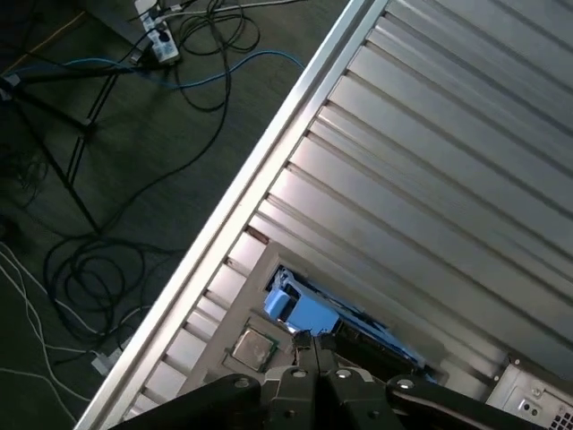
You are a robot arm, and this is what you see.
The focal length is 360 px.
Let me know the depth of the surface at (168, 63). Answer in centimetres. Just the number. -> 120.3
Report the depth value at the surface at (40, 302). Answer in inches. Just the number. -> 46.7
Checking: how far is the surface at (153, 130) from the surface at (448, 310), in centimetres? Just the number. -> 111.2
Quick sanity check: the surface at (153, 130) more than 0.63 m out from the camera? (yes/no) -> Yes.
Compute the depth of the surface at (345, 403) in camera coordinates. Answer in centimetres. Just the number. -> 9.3
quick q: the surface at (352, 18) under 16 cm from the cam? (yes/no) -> No.
